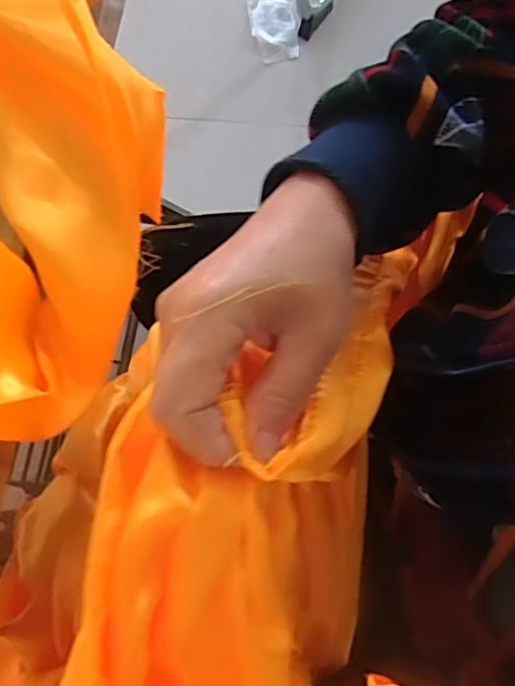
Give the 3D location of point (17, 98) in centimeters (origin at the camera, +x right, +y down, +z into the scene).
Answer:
(-11.7, -12.1, 28.6)

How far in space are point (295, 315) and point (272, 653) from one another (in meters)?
0.12

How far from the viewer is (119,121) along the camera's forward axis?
1.012 feet

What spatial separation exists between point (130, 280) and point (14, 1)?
0.492 ft

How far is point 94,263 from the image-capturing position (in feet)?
1.06

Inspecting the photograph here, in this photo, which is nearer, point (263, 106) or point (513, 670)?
point (513, 670)

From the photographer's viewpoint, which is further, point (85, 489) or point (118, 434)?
point (85, 489)

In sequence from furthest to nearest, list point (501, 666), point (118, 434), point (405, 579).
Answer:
point (405, 579), point (501, 666), point (118, 434)

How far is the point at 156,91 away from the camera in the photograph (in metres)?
0.33

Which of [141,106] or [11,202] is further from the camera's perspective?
[141,106]

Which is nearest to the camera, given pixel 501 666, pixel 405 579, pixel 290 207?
pixel 290 207

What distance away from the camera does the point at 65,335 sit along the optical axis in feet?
1.02

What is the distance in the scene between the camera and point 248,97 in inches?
43.90

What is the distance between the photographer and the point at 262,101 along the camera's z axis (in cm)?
112.4

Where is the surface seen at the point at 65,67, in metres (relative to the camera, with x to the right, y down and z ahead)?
(-0.094, -0.136, 0.284)

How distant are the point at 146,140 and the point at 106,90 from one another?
0.04 m

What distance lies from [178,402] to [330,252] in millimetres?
83

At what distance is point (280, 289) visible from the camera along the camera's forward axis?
0.724 ft

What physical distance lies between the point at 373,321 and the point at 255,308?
0.293 feet

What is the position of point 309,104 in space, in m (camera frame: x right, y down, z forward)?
(0.105, -0.481, 1.147)

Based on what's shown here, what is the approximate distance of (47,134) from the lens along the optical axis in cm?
29.7

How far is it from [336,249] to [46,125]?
0.17m

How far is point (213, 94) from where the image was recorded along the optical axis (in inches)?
42.92
